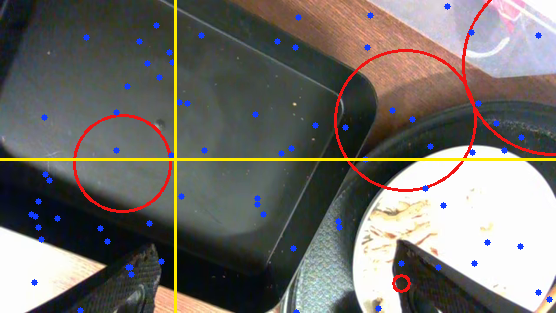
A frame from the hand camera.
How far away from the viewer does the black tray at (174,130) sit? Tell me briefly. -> Somewhere near 21.6 cm.
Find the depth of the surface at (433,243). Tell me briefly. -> Estimated at 22.9 cm.
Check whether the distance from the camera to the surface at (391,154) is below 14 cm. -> no
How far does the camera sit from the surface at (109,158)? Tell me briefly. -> Its depth is about 21.3 cm.
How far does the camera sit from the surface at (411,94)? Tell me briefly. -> About 23.5 cm from the camera.
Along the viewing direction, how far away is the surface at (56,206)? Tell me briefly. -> Its depth is about 20.9 cm.
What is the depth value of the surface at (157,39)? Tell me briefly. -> 20.6 cm or so.
